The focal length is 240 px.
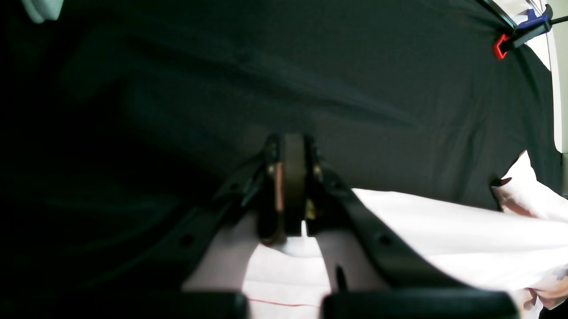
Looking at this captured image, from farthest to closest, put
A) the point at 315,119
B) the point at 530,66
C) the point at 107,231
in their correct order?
the point at 530,66 > the point at 315,119 > the point at 107,231

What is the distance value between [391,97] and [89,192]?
341mm

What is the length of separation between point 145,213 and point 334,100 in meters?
0.224

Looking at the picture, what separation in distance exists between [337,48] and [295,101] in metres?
0.091

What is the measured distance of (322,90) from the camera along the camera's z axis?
277 millimetres

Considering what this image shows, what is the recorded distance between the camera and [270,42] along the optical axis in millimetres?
254

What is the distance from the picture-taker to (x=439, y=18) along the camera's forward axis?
36.7 centimetres

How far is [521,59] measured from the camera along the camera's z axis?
0.455 meters

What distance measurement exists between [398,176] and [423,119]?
0.314ft

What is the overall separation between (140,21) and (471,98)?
0.463 metres

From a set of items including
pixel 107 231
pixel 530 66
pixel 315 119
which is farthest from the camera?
pixel 530 66

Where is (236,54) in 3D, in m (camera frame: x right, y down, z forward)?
(-0.052, -0.107, 0.239)

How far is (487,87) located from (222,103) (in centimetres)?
44.8

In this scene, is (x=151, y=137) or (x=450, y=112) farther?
(x=450, y=112)

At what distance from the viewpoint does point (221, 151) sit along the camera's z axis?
228 mm

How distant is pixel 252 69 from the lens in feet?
0.801

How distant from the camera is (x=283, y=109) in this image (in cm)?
25.6

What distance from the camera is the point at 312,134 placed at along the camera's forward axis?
0.269 meters

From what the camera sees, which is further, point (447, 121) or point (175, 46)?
point (447, 121)

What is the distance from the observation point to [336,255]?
0.265 ft

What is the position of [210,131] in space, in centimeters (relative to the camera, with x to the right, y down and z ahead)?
(-7.3, -2.9, 22.5)

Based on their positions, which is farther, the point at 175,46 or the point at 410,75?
the point at 410,75

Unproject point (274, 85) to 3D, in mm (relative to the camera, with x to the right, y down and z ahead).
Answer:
(-15, -81, 253)
